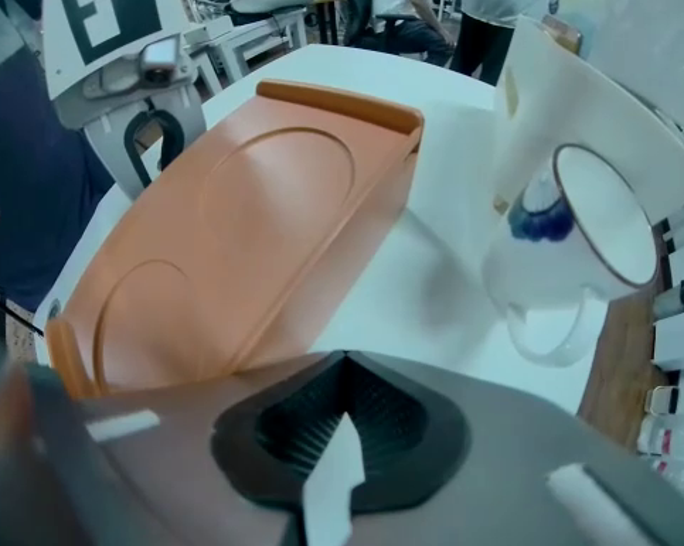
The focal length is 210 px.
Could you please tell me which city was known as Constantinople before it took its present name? Istanbul, in modern-day Turkey, was formerly known as Constantinople.
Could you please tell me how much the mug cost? I'm afraid the mug's price can't be told from the photo.
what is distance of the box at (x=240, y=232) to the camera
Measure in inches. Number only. 3.6
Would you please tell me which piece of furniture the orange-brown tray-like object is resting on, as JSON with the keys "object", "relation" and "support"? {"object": "orange-brown tray-like object", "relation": "on", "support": "white table"}
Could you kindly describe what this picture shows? A wide-angle view from a gripper shows a white table with an orange-brown tray-like stand with round recesses, a white mug with a dark rim and blue decoration, and another gripper-like device at the upper left, with people in the background.
